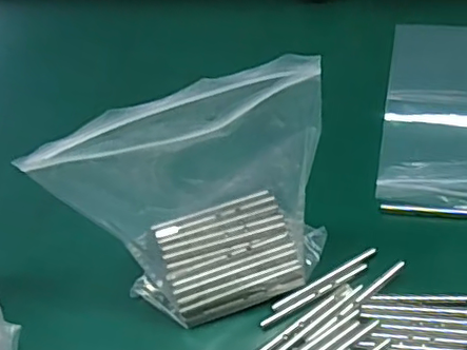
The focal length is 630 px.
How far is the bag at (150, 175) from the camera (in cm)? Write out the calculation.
Opposite edges: (16, 167), (322, 65)
Physical size ≈ 17.9 cm
Apparent size = √((322 - 16)² + (167 - 65)²) = 323 px
Distance = focal length · physical size / apparent size = 630 · 17.9 / 323 = 34.9 cm
